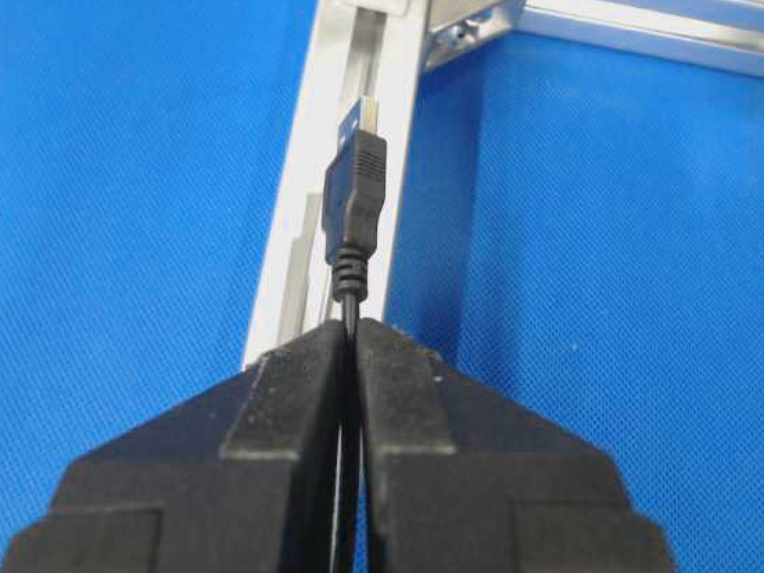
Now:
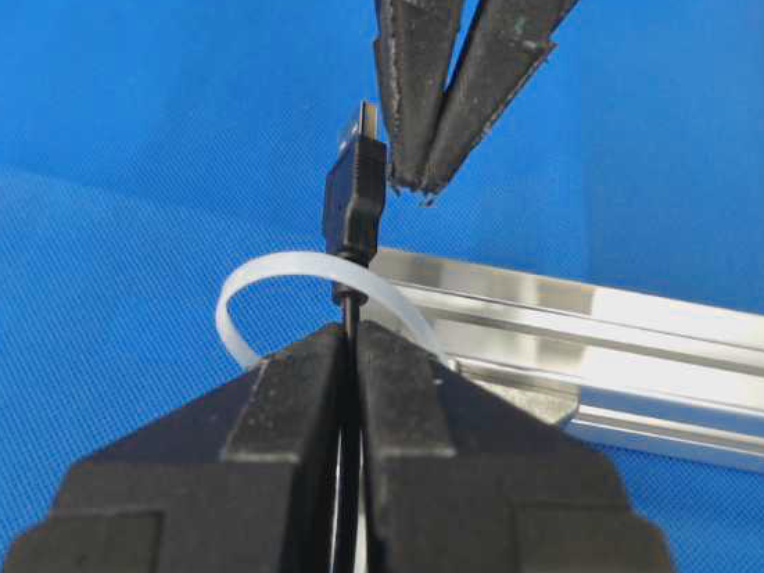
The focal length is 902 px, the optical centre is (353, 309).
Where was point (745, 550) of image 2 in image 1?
[664, 114]
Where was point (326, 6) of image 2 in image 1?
out of view
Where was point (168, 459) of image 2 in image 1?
on the gripper
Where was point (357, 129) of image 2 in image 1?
moved
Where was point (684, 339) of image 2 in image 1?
out of view
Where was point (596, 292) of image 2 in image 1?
out of view
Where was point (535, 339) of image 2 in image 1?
out of view
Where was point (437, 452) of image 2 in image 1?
on the gripper
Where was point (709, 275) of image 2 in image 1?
out of view
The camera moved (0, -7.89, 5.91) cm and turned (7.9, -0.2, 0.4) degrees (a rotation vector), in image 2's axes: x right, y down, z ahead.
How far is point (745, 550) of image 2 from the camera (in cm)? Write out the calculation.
Match in image 1: (664, 114)
Lens distortion: small
Without the rotation = (664, 114) rotated by (-7.9, 0.2, -0.4) degrees = (660, 239)
Shift in y = 239 − 550 = -311 px
Pixels from centre = 239 − 309 = -70 px
Depth = (focal length × move down − pixels from centre × move ahead) ÷ shift = (902 × (-7.89) − (-70) × 5.91) ÷ (-311) = (-7116.78 − (-413.7)) ÷ (-311) = -6703.08 ÷ (-311) = 21.6 cm
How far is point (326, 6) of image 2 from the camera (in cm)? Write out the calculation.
Match in image 1: out of view, so can't triangulate
Estimated depth ≈ 30.8 cm
